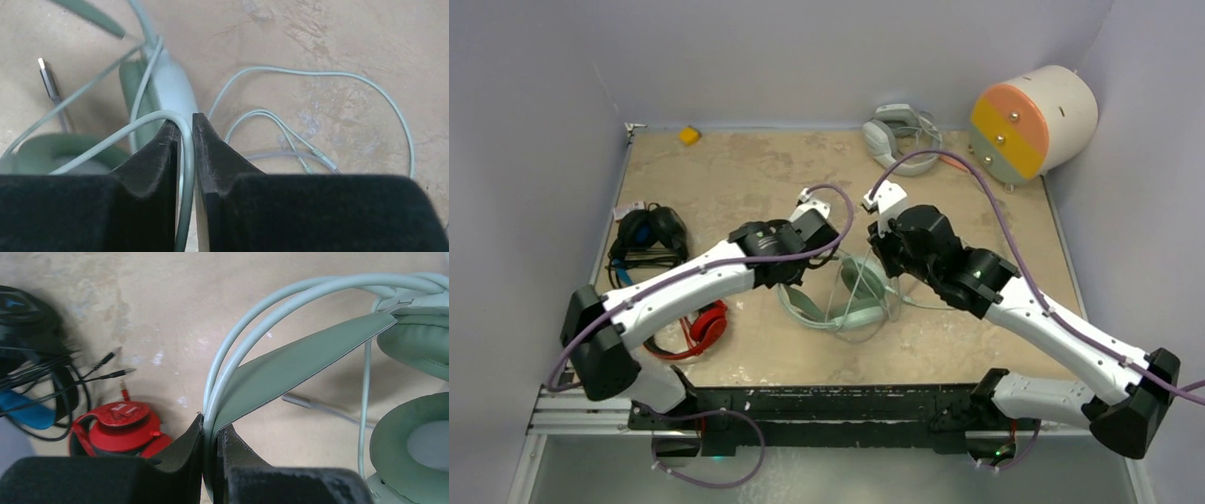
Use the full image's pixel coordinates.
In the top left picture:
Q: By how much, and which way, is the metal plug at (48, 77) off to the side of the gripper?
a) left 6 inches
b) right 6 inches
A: a
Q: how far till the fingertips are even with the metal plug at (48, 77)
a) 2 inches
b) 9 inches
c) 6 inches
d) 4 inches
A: c
